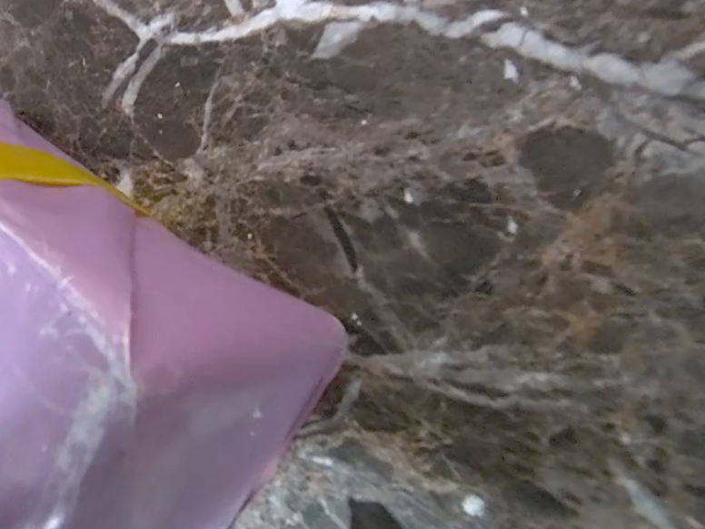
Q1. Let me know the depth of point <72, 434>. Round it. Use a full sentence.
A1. Along the camera's viewing axis, point <72, 434> is 8cm out.

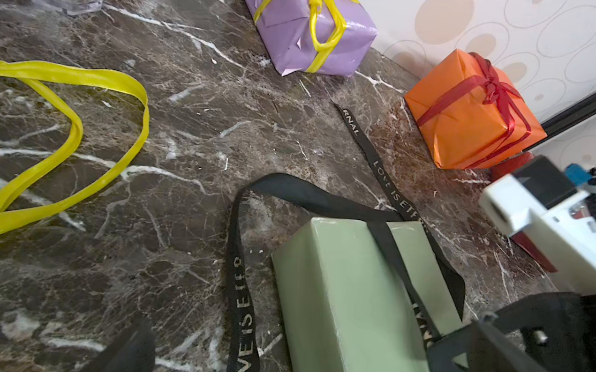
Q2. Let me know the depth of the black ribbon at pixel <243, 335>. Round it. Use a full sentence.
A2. Along the camera's viewing axis, the black ribbon at pixel <243, 335> is 23cm out.

